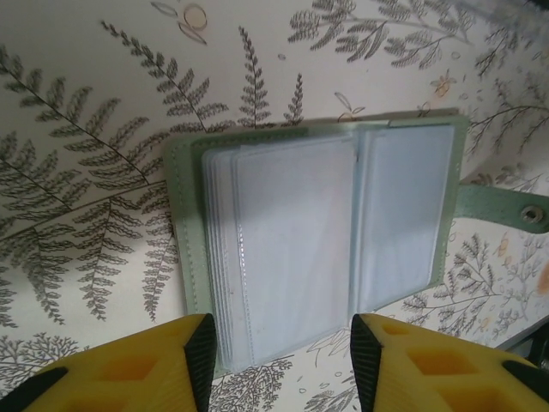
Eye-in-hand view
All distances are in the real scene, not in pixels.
What's the straight distance from pixel (x=224, y=66) over to pixel (x=15, y=266)? about 9.3 centimetres
How far does pixel (x=205, y=249) lie from the point of view of this shot? about 12.6 centimetres
Give me the direct distance from pixel (x=467, y=57) to pixel (x=205, y=249). about 16.5 centimetres
From pixel (x=317, y=19), how far is pixel (x=419, y=180)? about 9.3 centimetres
Compute the depth of pixel (x=317, y=19) in camera coordinates. about 12.8 centimetres
Which one is more in the foreground, pixel (x=419, y=180) or pixel (x=15, y=266)? pixel (x=15, y=266)
what depth is pixel (x=74, y=285) at about 11.2 centimetres
